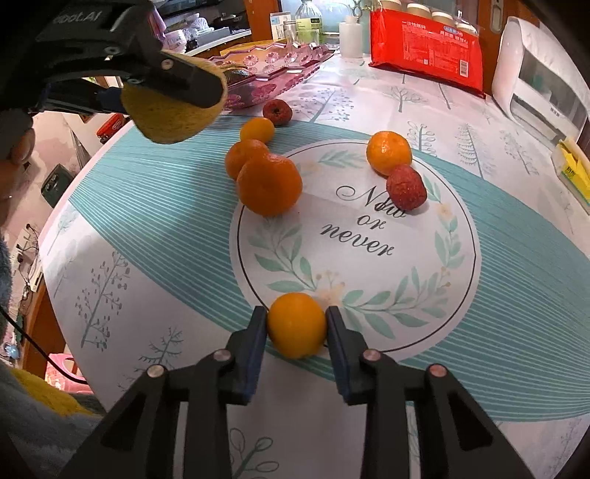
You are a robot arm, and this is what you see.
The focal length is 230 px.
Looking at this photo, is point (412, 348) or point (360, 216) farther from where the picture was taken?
Point (360, 216).
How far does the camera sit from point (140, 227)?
184 millimetres.
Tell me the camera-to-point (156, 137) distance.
96 millimetres.
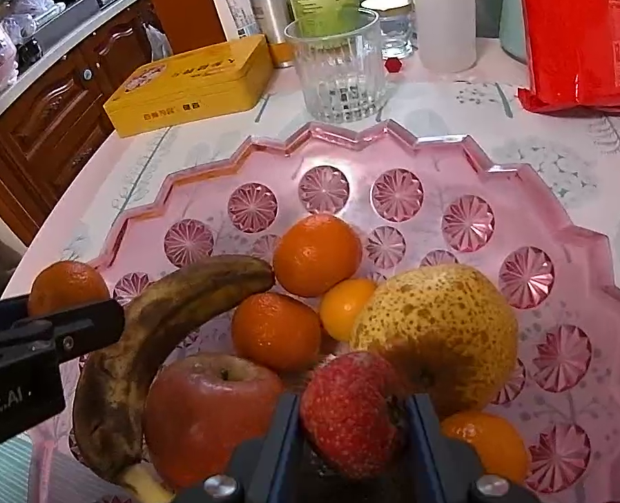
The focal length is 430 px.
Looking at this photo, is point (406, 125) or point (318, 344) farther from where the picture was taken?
Point (406, 125).
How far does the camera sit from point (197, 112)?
428 millimetres.
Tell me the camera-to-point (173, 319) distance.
199 millimetres.
